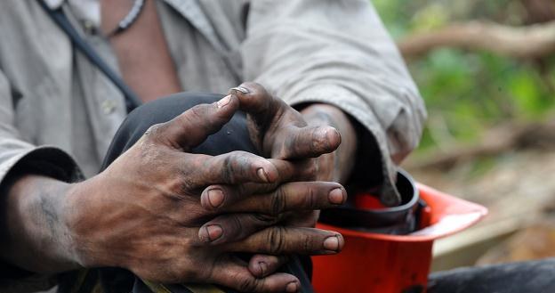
**How far does the shirt cuff @ (366, 138) lie from the point of view of this shot?**
approx. 44.2 inches

